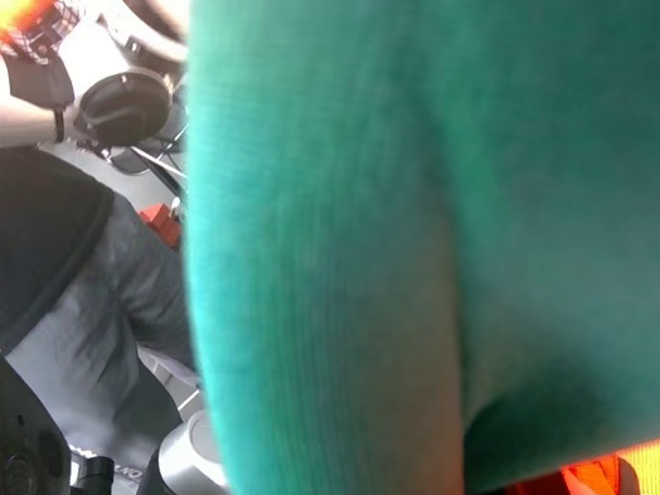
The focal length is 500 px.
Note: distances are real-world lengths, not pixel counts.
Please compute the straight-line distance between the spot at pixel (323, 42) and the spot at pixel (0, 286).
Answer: 68.0 centimeters
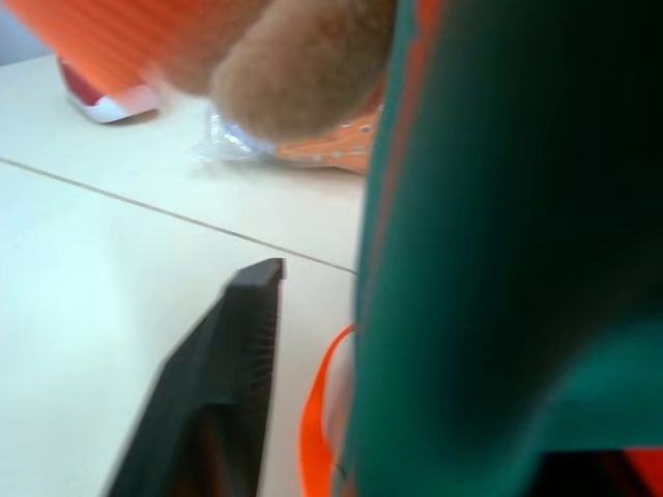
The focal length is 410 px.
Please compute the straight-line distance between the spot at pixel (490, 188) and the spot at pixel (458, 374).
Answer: 2.6 centimeters
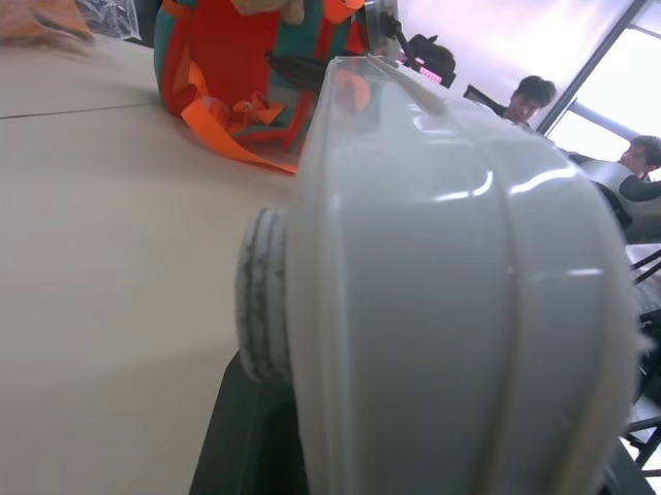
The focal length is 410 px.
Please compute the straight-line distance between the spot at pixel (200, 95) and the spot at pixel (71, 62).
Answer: 12.4 centimeters
